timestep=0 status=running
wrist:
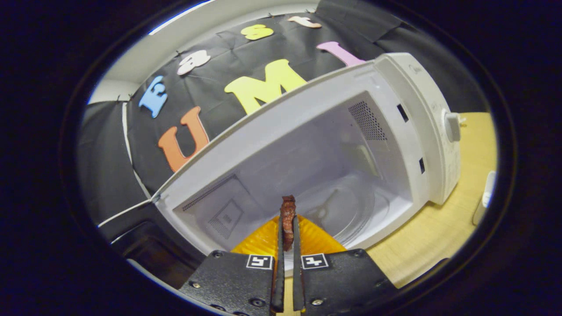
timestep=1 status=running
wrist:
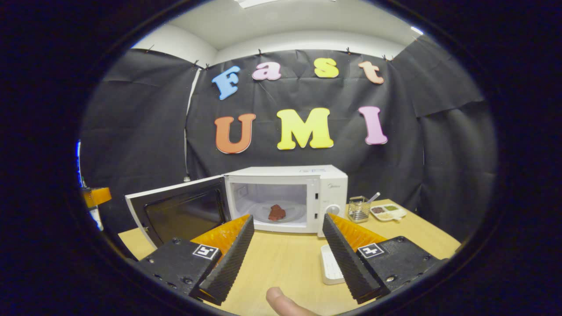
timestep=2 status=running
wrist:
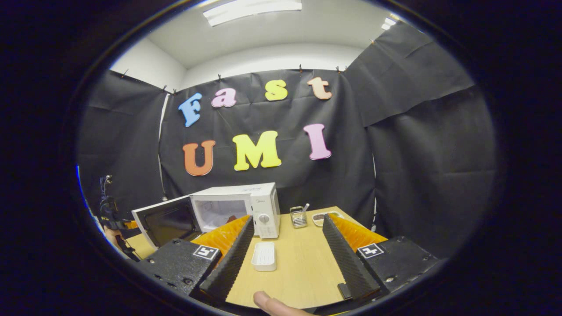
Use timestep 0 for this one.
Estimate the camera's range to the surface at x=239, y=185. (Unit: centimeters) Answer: 36.9 cm
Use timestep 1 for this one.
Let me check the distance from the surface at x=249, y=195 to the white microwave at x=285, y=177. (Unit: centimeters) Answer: 34.6 cm
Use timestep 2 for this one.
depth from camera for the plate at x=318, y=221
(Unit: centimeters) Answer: 66.0 cm
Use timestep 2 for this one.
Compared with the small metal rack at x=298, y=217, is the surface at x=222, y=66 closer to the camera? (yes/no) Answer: no
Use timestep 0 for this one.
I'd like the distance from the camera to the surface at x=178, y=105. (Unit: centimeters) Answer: 50.1 cm
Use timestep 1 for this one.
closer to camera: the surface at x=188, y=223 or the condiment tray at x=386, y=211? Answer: the surface at x=188, y=223
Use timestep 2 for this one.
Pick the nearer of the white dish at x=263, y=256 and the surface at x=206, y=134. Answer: the white dish at x=263, y=256
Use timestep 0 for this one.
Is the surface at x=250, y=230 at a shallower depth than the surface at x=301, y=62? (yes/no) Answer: yes
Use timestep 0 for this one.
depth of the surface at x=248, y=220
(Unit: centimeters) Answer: 32.8 cm
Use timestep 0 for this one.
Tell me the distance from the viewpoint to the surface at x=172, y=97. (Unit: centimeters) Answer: 49.3 cm
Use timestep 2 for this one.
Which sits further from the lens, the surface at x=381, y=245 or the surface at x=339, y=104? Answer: the surface at x=339, y=104
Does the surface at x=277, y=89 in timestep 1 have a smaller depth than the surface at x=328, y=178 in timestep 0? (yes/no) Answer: no
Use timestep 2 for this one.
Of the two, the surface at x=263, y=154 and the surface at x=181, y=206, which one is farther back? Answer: the surface at x=263, y=154
